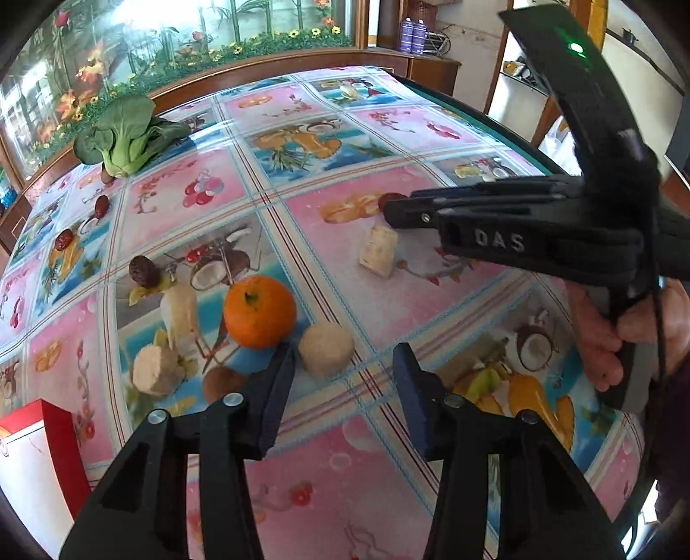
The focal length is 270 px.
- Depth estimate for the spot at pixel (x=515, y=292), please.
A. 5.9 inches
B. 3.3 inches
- A
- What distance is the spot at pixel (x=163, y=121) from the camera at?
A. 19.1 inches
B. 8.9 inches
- B
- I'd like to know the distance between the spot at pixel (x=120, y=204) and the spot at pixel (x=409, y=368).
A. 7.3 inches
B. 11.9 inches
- B
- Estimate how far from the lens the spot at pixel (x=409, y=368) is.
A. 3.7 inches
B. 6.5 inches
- A
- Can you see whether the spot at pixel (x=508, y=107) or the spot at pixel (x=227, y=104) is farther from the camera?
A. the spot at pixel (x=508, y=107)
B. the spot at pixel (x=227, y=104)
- A
